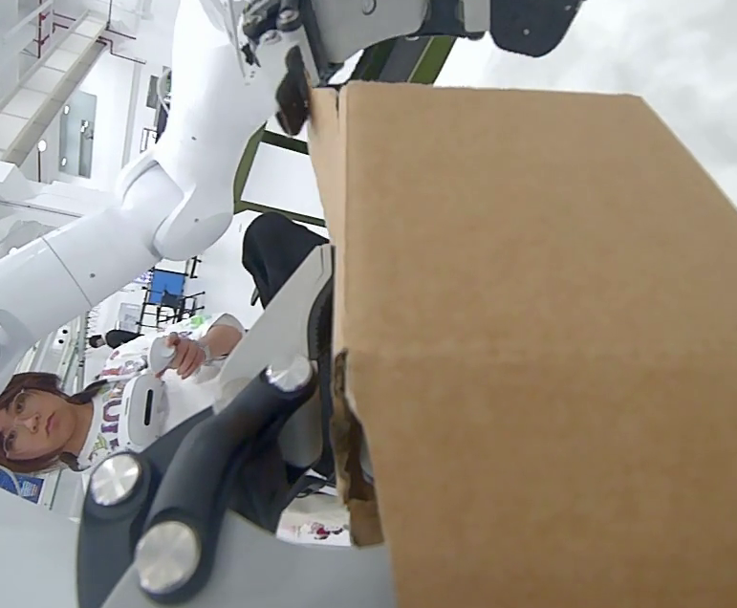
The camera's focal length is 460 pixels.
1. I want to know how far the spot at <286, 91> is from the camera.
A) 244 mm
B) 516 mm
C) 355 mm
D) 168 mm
D
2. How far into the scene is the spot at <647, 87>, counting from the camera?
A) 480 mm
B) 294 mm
B
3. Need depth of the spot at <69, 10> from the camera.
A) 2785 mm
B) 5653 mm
B
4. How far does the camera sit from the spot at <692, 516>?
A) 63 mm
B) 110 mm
A
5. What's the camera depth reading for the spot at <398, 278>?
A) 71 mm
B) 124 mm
A
